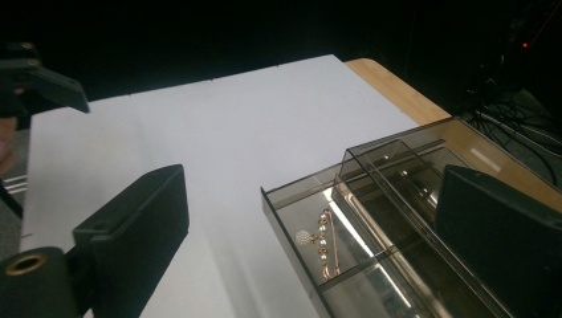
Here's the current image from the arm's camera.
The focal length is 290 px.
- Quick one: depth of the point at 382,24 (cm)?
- 122.3 centimetres
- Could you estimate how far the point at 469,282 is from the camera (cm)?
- 17.6 centimetres
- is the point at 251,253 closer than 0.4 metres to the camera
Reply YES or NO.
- YES
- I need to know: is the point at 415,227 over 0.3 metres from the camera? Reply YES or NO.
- NO
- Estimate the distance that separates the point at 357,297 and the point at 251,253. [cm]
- 11.8 centimetres
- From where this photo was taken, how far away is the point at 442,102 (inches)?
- 59.4 inches
